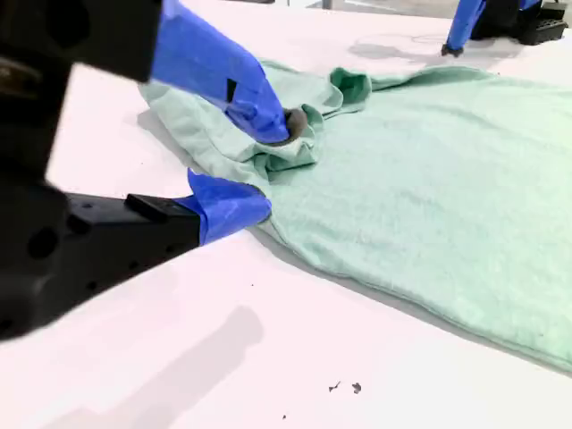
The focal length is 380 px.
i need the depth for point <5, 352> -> 136 millimeters
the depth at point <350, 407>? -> 119 millimeters
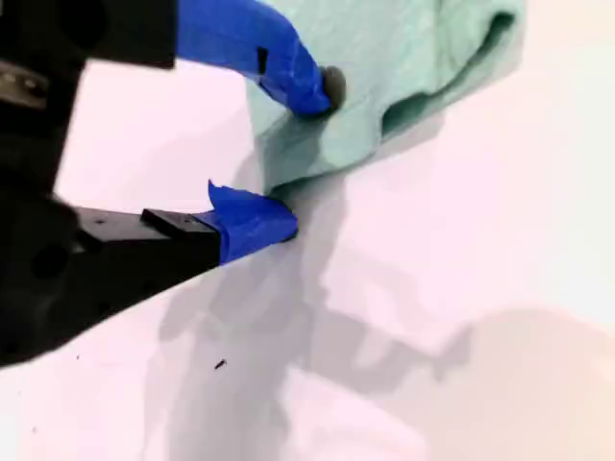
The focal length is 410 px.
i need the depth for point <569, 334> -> 82 millimeters
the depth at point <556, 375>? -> 82 millimeters
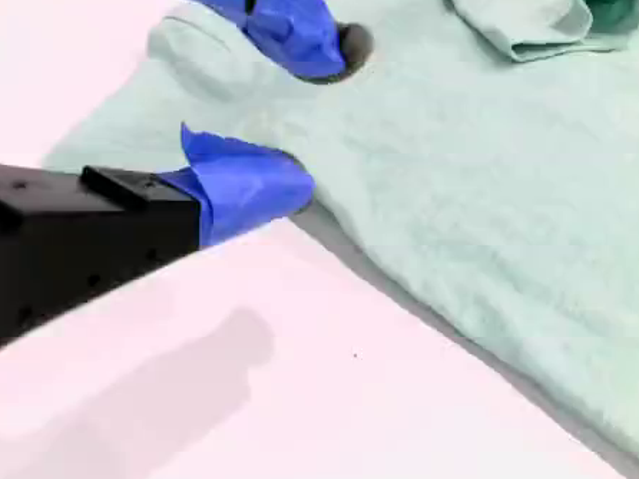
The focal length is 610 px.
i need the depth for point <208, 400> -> 142 millimeters
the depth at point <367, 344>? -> 151 millimeters
